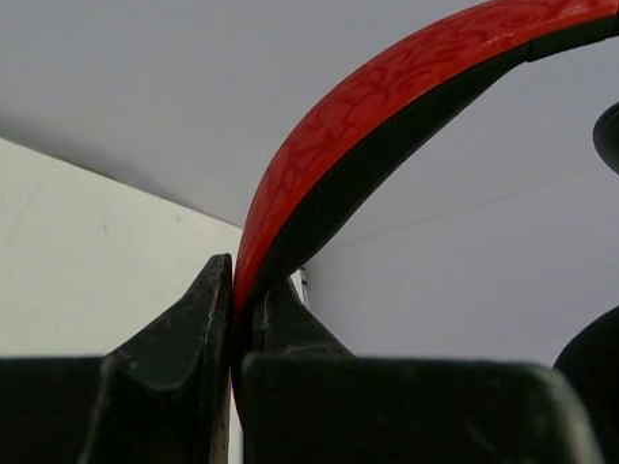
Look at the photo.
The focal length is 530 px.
> Depth of the red headband located at (x=388, y=80) from the viewer?
96 millimeters.
> In this image, which is closer: point (x=580, y=76) or point (x=300, y=22)?
Point (x=300, y=22).
> distance camera point (x=239, y=280)
112 millimeters.
> Please identify which of point (x=519, y=186) and point (x=587, y=360) is nearest the camera.
Point (x=587, y=360).
